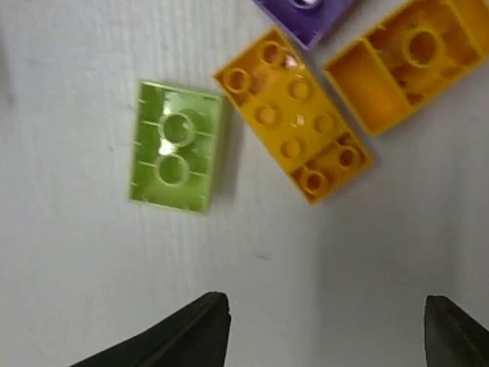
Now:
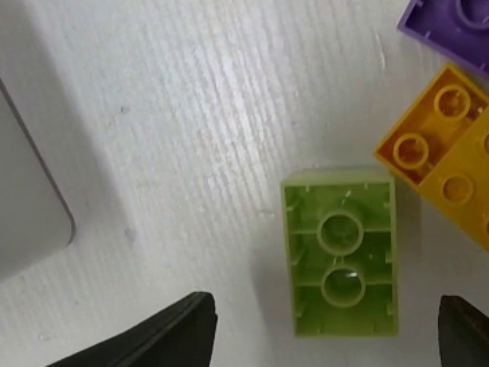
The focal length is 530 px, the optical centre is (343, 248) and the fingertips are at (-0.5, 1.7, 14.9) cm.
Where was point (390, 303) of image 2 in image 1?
[203, 189]
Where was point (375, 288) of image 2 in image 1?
[195, 176]
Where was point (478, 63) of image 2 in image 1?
[294, 31]
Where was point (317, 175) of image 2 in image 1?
[170, 84]
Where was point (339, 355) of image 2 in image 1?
[160, 220]
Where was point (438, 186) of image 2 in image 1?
[253, 110]
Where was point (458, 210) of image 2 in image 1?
[264, 131]
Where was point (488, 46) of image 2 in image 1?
[305, 22]
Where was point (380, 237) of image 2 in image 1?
[205, 139]
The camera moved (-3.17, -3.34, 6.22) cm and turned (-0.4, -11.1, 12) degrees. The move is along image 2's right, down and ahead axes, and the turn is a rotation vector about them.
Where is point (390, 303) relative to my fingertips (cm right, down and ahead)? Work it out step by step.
Same point in image 1: (203, 189)
Lens distortion: small
Corrected for the turn = (203, 189) rotated by (0.4, 11.1, -12) degrees = (299, 206)
Parallax in y = 206 - 303 = -97 px
Pixels from centre = 206 - 248 = -42 px
Depth = (focal length × move down - pixels from centre × move ahead) / parallax = (530 × (-3.34) - (-42) × 6.22) / (-97) = (-1770.2 - (-261.24)) / (-97) = -1508.96 / (-97) = 15.6 cm
Right of the camera = (x - centre x) × depth / focal length = (390 - 343) × 15.6 / 530 = 1.4 cm
Down from the camera = (y - centre y) × depth / focal length = (303 - 248) × 15.6 / 530 = 1.6 cm
From the fingertips = (right, down, depth) - fingertips = (1.4, 1.6, 15.6) - (-0.5, 1.7, 14.9) = (1.9, -0.1, 0.7) cm
Between the fingers? yes
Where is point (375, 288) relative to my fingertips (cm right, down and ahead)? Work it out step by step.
Same point in image 1: (195, 176)
Lens distortion: small
Corrected for the turn = (195, 176) rotated by (0.4, 11.1, -12) degrees = (289, 196)
Parallax in y = 196 - 288 = -92 px
Pixels from centre = 196 - 248 = -52 px
Depth = (focal length × move down - pixels from centre × move ahead) / parallax = (530 × (-3.34) - (-52) × 6.22) / (-92) = (-1770.2 - (-323.44)) / (-92) = -1446.76 / (-92) = 15.7 cm
Right of the camera = (x - centre x) × depth / focal length = (375 - 343) × 15.7 / 530 = 0.9 cm
Down from the camera = (y - centre y) × depth / focal length = (288 - 248) × 15.7 / 530 = 1.2 cm
From the fingertips = (right, down, depth) - fingertips = (0.9, 1.2, 15.7) - (-0.5, 1.7, 14.9) = (1.4, -0.5, 0.8) cm
Between the fingers? maybe
